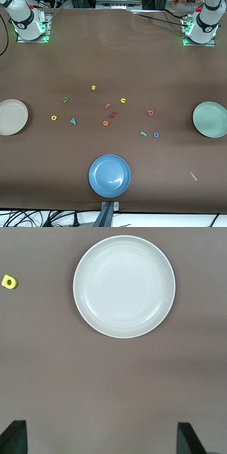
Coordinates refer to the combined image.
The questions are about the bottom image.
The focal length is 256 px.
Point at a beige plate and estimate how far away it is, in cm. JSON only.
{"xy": [124, 286], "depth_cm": 51.4}
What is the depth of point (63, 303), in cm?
52.8
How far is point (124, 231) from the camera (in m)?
0.488
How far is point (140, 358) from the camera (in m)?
0.566
